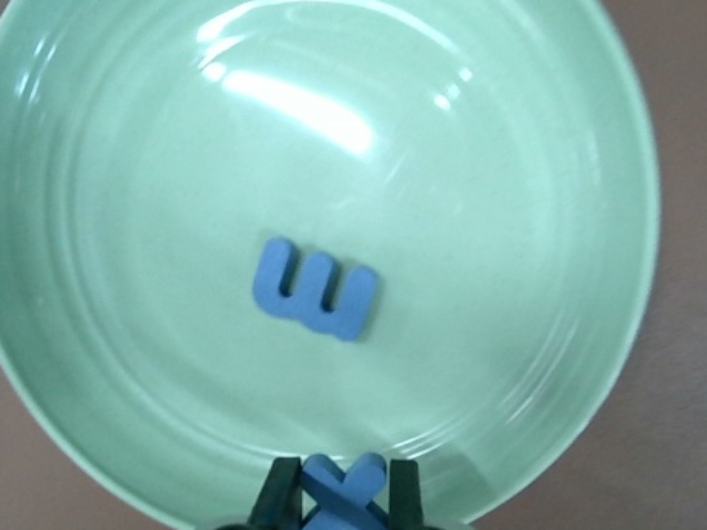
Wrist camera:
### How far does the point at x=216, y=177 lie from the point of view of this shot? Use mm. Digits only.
191

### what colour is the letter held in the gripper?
blue

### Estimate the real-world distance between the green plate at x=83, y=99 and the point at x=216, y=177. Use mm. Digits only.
46

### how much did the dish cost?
i can't tell what it cost from a photo.

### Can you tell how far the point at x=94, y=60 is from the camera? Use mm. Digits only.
185

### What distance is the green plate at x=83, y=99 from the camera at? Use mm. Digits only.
188

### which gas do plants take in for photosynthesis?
carbon dioxide

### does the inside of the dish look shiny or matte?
it looks shiny, with bright light reflections on its surface.

